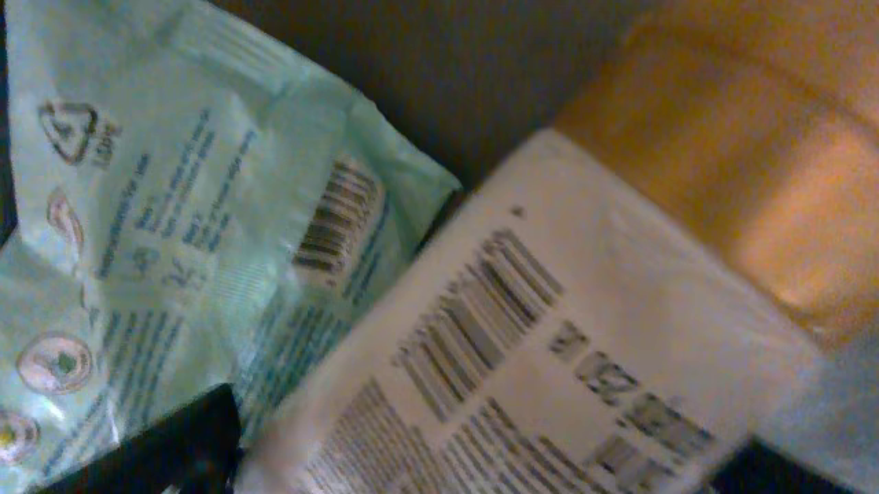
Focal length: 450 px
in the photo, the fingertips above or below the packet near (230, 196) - below
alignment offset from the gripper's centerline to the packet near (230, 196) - left 4.1 centimeters / up 4.3 centimeters
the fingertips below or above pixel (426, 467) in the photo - above
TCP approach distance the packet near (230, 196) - 1.2 centimeters
